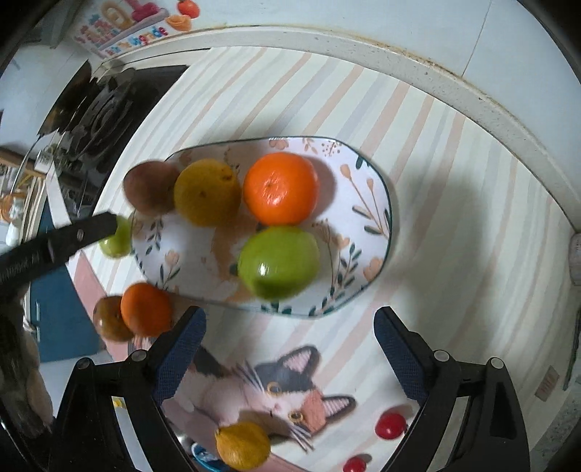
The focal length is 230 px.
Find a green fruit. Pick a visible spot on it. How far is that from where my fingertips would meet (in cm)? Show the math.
Where the fingertips would meet: at (291, 309), depth ≈ 12.9 cm
Green fruit: at (279, 261), depth ≈ 15.0 cm
Ahead = object depth - fingertip depth = 15.0 - 12.9 = 2.1 cm
Right of the fingertips ≈ -0.7 cm
Down from the fingertips ≈ -2.7 cm
Distance = √(ahead² + right² + down²) = √(2.1² + (-0.7)² + (-2.7)²) = 3.5 cm
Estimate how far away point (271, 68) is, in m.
0.24
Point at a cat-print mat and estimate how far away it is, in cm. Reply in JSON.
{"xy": [275, 389], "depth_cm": 19.2}
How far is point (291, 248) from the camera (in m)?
0.15
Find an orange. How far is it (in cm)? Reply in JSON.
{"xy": [279, 189], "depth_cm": 15.7}
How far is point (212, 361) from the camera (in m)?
0.21
